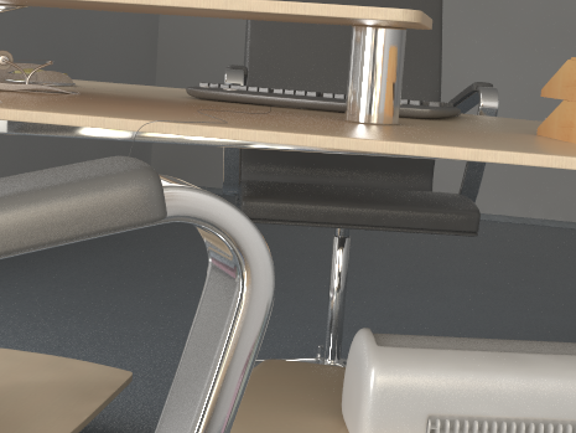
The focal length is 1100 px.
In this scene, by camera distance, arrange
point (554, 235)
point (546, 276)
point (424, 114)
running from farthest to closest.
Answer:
point (554, 235), point (546, 276), point (424, 114)

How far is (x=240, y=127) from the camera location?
1370 mm

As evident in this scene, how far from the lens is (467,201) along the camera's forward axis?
7.46ft

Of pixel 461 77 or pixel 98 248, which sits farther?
pixel 461 77

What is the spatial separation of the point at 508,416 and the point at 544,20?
14.7 ft

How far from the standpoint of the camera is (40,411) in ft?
6.66

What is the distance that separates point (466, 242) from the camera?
5078 millimetres

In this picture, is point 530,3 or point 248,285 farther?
point 530,3

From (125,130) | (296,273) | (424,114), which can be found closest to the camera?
(125,130)

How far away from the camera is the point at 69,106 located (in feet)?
4.99

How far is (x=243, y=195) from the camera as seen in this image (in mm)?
2199

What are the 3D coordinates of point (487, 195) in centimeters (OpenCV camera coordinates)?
(106, -11, 585)

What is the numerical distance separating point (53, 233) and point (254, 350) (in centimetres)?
10

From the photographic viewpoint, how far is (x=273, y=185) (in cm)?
228

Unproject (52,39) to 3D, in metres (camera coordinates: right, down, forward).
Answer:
(-0.99, -0.74, 4.57)

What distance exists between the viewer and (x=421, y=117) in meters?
1.80

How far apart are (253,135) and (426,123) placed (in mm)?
442

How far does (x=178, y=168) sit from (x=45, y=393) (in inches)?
159

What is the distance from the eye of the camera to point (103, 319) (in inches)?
128

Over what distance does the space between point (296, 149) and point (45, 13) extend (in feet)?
10.5

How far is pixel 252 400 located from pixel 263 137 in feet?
1.82

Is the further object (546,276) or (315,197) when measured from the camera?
(546,276)

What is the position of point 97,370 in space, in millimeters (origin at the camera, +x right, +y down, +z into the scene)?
(-400, 321, 2303)
